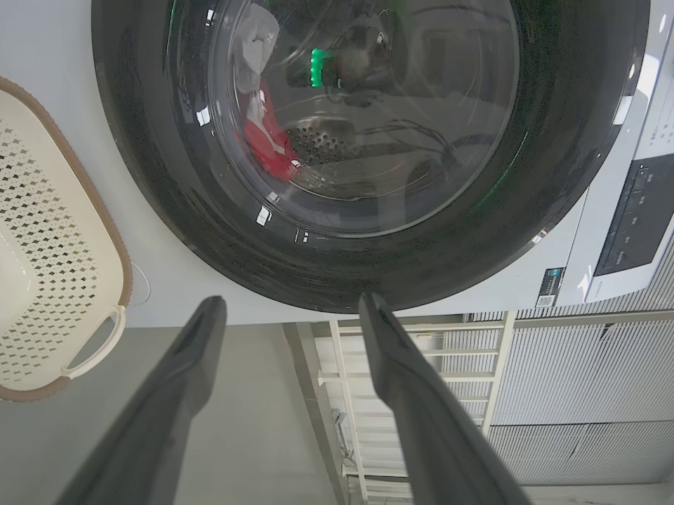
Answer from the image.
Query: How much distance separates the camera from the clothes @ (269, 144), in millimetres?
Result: 438 mm
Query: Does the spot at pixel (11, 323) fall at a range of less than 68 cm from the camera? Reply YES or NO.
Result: YES
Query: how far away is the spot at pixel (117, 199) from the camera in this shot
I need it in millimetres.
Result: 430 mm
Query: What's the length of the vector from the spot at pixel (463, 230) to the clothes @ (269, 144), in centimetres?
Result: 26.0 cm
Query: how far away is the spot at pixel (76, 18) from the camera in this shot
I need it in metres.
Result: 0.347 m
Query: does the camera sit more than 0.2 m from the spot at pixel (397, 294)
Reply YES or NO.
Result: YES
